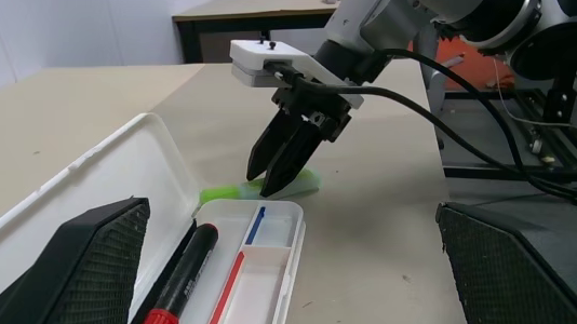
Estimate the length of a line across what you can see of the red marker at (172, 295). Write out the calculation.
Actual size ≈ 1.5 cm
Opposite edges: (163, 290), (186, 303)
Size in the image = √((186 - 163)² + (303 - 290)²) = 26 px
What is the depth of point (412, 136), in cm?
41.8
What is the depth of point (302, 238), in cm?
28.9
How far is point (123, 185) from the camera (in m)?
0.245
